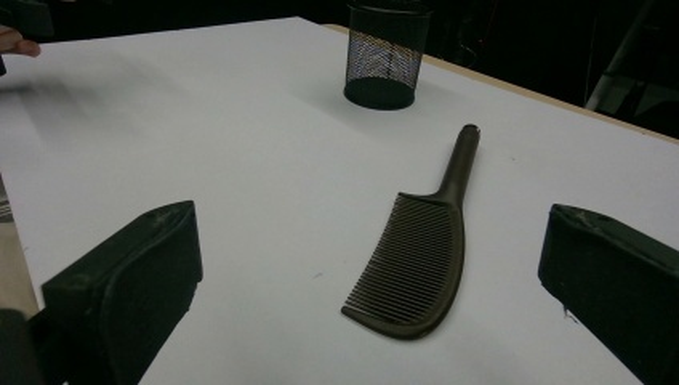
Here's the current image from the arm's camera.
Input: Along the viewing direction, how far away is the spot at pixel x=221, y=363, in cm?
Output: about 15.8 centimetres
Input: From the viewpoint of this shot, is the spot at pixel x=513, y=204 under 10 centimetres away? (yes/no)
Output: no
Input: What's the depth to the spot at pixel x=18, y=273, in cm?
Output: about 18.8 centimetres
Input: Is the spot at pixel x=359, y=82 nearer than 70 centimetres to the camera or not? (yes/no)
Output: yes
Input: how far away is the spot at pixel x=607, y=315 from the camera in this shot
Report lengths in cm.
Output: about 7.1 centimetres
